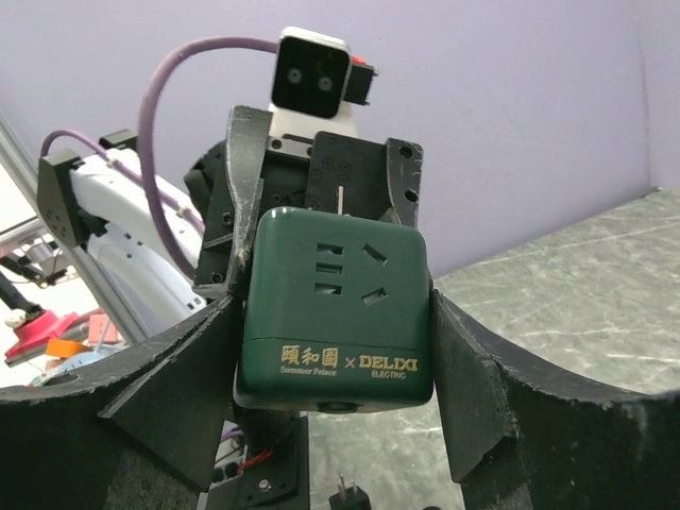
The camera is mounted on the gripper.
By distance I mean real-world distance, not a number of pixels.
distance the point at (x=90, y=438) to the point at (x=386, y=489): 16.8 inches
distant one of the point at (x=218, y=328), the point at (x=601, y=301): the point at (x=601, y=301)
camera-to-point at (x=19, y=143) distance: 24.9 inches
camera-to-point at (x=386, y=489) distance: 16.6 inches
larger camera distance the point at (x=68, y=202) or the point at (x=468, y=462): the point at (x=68, y=202)
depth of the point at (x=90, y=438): 2.4 inches
